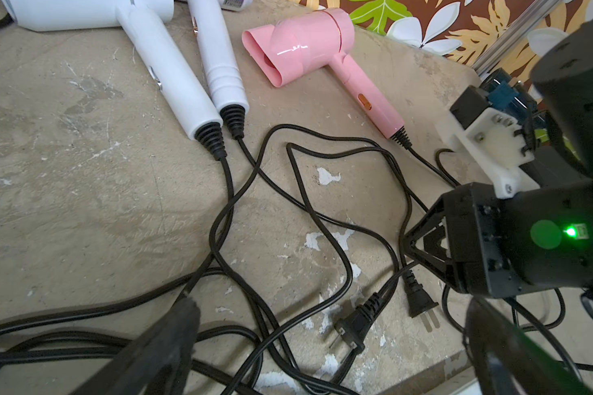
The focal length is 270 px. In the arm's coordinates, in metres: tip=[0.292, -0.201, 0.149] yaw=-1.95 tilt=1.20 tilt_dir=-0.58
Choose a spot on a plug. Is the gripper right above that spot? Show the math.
Plug: pixel (422, 304)
Where the gripper would land: (249, 354)
Offset right in the picture ≈ 0.159 m
Offset up in the picture ≈ 0.045 m
Picture right, in the arm's axes = (cos(yaw), sin(yaw)) = (cos(-1.95), sin(-1.95)) = (-0.370, -0.929)
Picture up, in the arm's axes = (-sin(yaw), cos(yaw)) = (0.929, -0.370)
Move = offset right * picture right + offset up * picture up = 0.159 * (-0.370, -0.929) + 0.045 * (0.929, -0.370) = (-0.017, -0.164) m
Goal = tip + move = (0.292, -0.201) + (-0.017, -0.164) = (0.275, -0.365) m
Distance to move = sqrt((-0.017)^2 + (-0.164)^2) = 0.165 m
Lined up (within 0.02 m)? 0.165 >= 0.02, so no
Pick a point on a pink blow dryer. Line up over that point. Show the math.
Pink blow dryer: pixel (290, 48)
Where the gripper would land: (249, 354)
Offset right in the picture ≈ -0.019 m (measured parallel to the ground, though from here the point appears right of the landing spot)
Offset up in the picture ≈ 0.274 m
Picture right, in the arm's axes = (cos(yaw), sin(yaw)) = (cos(-1.95), sin(-1.95)) = (-0.370, -0.929)
Picture up, in the arm's axes = (-sin(yaw), cos(yaw)) = (0.929, -0.370)
Move = offset right * picture right + offset up * picture up = -0.019 * (-0.370, -0.929) + 0.274 * (0.929, -0.370) = (0.262, -0.084) m
Goal = tip + move = (0.292, -0.201) + (0.262, -0.084) = (0.554, -0.285) m
Distance to move = sqrt(0.262^2 + (-0.084)^2) = 0.275 m
Lined up to begin with (within 0.02 m)? 0.275 >= 0.02, so no
